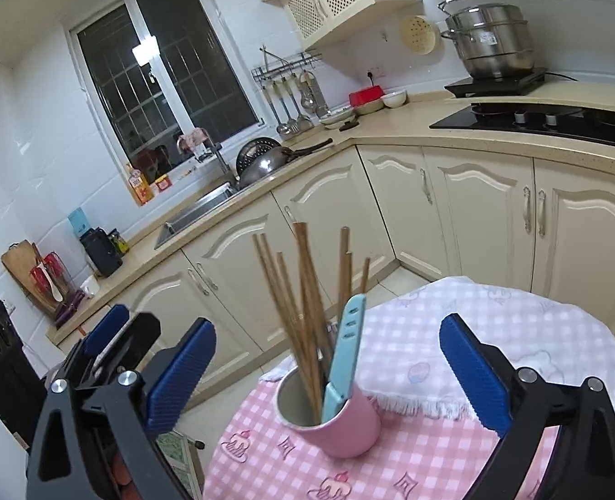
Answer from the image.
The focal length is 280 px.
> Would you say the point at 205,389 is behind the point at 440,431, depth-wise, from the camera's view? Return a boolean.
True
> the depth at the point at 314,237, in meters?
About 1.26 metres.
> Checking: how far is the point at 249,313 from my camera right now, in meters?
About 1.25 metres.
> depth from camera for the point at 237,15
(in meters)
About 1.23 metres.
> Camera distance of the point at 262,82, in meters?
About 1.45 metres.
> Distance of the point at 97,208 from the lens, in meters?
About 1.27 metres.
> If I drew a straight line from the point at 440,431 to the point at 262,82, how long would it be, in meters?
About 1.75 metres.
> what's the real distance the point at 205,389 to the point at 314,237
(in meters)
About 0.98 metres.
